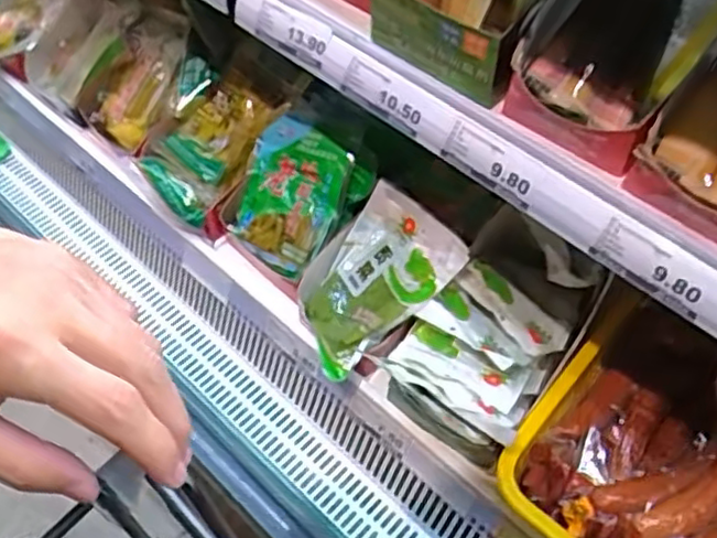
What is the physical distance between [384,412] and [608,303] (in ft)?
0.86

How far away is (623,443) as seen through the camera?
2.301 feet

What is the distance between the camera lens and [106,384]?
0.907 feet

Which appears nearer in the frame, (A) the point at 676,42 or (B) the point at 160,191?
(A) the point at 676,42

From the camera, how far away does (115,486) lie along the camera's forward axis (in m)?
0.33

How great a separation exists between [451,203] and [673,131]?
0.941 feet

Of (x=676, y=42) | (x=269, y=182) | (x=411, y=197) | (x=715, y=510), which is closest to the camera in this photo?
(x=676, y=42)

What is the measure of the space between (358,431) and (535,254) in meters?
0.28

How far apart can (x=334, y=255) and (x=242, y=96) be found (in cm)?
24.4

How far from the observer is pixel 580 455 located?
73.4 cm

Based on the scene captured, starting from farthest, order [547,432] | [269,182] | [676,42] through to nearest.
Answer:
1. [269,182]
2. [547,432]
3. [676,42]

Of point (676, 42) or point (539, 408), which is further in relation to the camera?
point (539, 408)

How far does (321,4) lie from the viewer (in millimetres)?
643

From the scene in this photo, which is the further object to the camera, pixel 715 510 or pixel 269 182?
pixel 269 182

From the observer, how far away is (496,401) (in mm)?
686

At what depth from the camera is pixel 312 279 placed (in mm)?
846

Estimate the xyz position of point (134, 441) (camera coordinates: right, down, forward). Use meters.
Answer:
(-0.087, 0.067, 0.281)

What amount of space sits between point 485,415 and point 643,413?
17.1cm

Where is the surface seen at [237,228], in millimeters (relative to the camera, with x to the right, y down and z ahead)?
(-149, -49, 883)

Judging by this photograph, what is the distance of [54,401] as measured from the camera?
0.27 m

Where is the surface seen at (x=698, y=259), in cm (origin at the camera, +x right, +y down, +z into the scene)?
(23.5, -0.6, 49.7)

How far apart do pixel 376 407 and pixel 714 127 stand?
1.444 feet

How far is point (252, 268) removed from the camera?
35.43 inches
